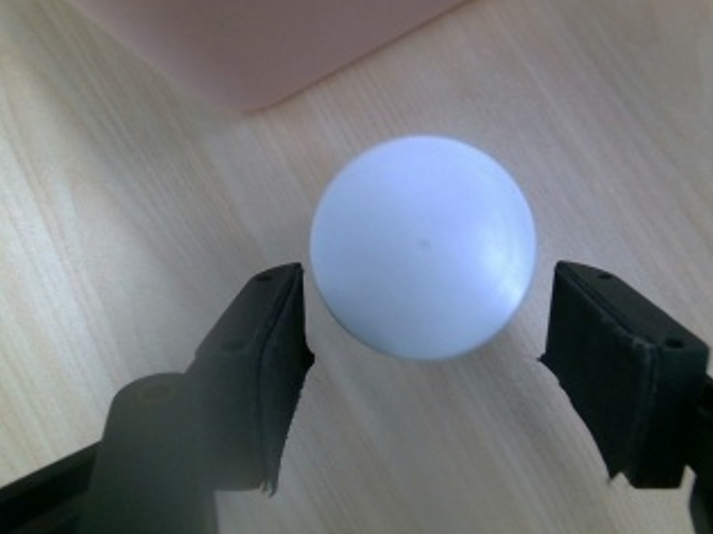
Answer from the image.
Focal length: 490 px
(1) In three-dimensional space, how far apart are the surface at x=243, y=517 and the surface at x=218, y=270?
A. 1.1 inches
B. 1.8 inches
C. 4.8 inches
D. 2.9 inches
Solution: D
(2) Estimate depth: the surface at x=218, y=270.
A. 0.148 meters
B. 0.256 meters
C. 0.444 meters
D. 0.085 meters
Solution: A
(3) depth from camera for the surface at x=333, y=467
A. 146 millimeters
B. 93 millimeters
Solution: A
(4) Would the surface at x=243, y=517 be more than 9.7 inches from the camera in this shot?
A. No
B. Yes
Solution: A
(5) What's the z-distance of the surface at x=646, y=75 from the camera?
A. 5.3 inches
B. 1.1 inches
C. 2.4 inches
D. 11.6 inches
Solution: A
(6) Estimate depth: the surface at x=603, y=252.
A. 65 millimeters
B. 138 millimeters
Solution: B
